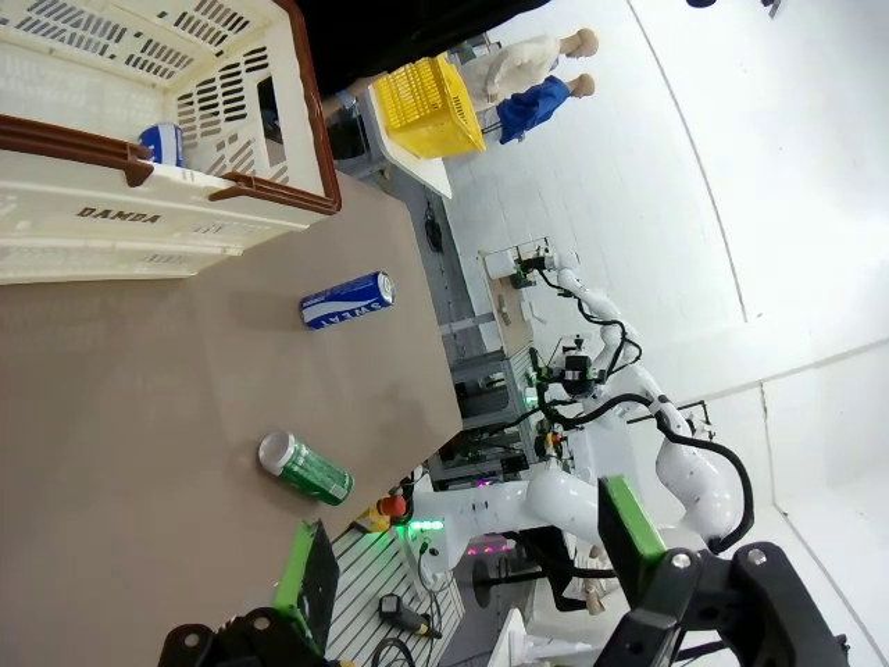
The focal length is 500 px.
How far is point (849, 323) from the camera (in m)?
3.43
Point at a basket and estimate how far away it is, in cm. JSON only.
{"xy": [139, 207], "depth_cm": 28.7}
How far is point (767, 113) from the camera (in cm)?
339.1
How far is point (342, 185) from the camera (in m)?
0.97
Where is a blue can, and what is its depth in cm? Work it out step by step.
Position in the image: (347, 300)
Edges: (300, 317), (392, 286)
Size in the image = √((392 − 300)² + (317 − 286)²) = 97 px
Physical size ≈ 14.3 cm
Distance = focal length × physical size / size in the image = 500 × 14.3 / 97 = 73.7 cm
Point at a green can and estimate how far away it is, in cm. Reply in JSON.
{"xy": [304, 468], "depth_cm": 57.1}
